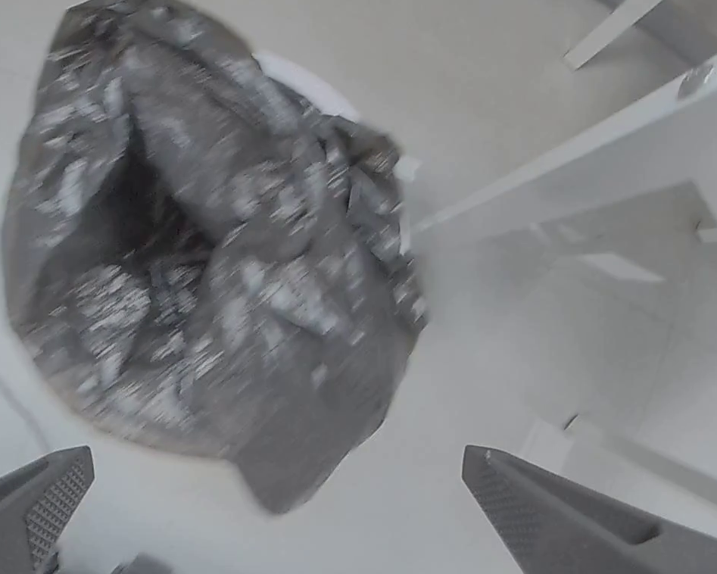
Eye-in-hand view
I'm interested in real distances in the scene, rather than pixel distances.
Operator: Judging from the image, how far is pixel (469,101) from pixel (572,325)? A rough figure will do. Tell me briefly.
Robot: That's roughly 311 millimeters.
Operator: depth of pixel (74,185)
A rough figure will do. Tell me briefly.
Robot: 161 millimeters or so.
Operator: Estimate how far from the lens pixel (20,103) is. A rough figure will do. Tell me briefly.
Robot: Pixel (20,103) sits about 371 millimeters away.
